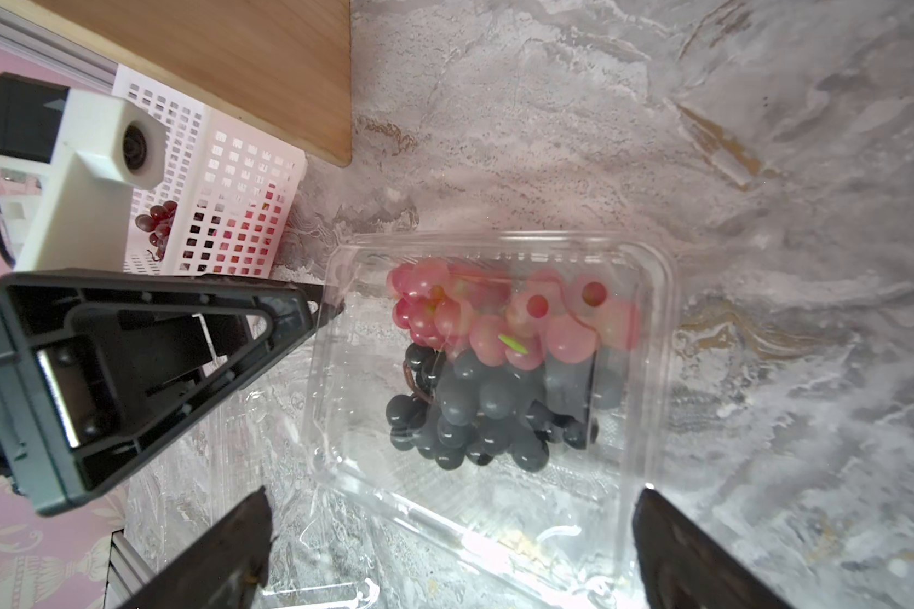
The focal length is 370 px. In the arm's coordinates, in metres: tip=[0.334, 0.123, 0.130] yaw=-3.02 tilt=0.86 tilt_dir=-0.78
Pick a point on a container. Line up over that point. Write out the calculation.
Container: pixel (539, 528)
Going straight down, the gripper lands at: (583, 444)
Gap right in the picture ~ -0.028 m
Gap up in the picture ~ -0.045 m
Picture right, in the arm's axes = (cos(yaw), sin(yaw)) = (cos(-3.02), sin(-3.02)) = (-0.993, -0.121)
Picture up, in the arm's axes = (-sin(yaw), cos(yaw)) = (0.121, -0.993)
Move = gap right * picture right + gap up * picture up = -0.028 * (-0.993, -0.121) + (-0.045) * (0.121, -0.993) = (0.022, 0.048) m
Goal = tip + move = (0.334, 0.123) + (0.022, 0.048) = (0.356, 0.171) m
Length of the move = sqrt(0.022**2 + 0.048**2) = 0.053 m
Lined up to begin with (within 0.02 m)? 0.053 >= 0.02, so no
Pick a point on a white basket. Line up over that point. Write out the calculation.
White basket: pixel (232, 170)
Going straight down, the gripper lands at: (583, 444)
Gap right in the picture ~ -0.251 m
Gap up in the picture ~ 0.186 m
Picture right, in the arm's axes = (cos(yaw), sin(yaw)) = (cos(-3.02), sin(-3.02)) = (-0.993, -0.121)
Picture up, in the arm's axes = (-sin(yaw), cos(yaw)) = (0.121, -0.993)
Move = gap right * picture right + gap up * picture up = -0.251 * (-0.993, -0.121) + 0.186 * (0.121, -0.993) = (0.272, -0.154) m
Goal = tip + move = (0.334, 0.123) + (0.272, -0.154) = (0.606, -0.031) m
Length of the move = sqrt(0.272**2 + (-0.154)**2) = 0.313 m
Lined up to begin with (within 0.02 m)? 0.313 >= 0.02, so no
